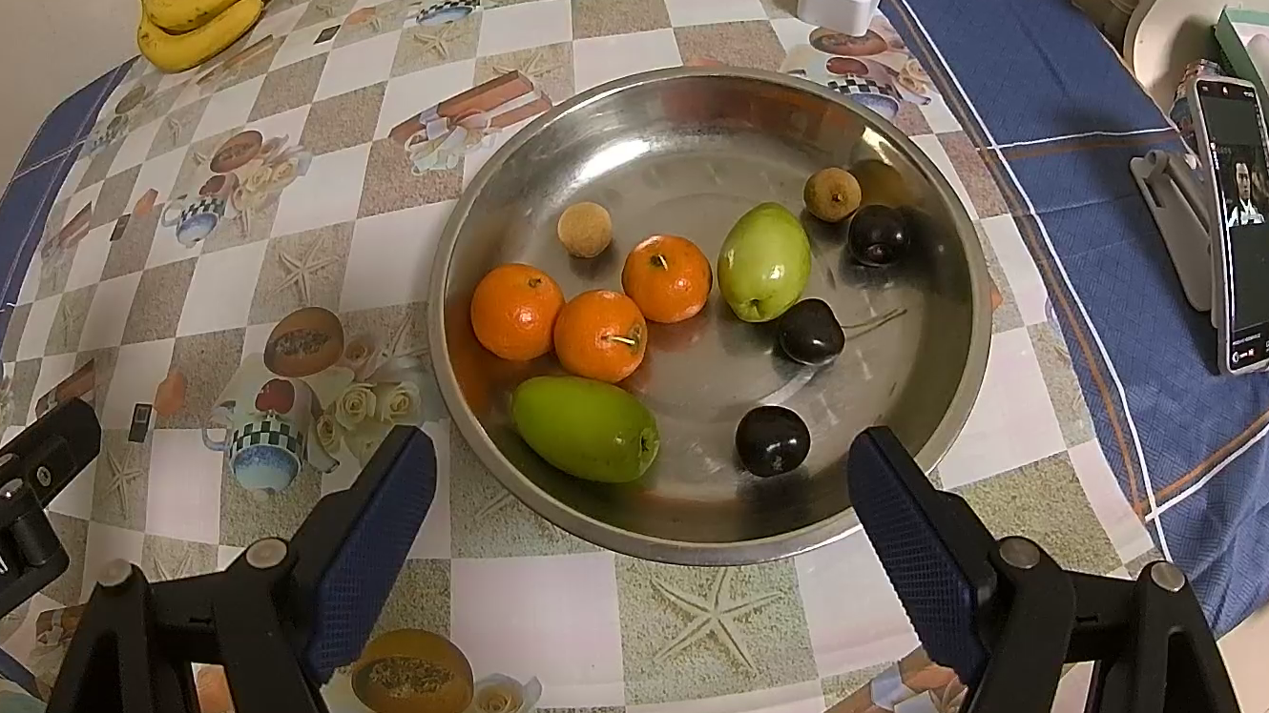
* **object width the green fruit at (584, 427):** 0.035 meters.
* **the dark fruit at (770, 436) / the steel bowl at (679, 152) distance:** 0.158 meters.
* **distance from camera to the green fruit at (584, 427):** 0.201 meters.
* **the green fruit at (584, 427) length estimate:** 0.055 meters.
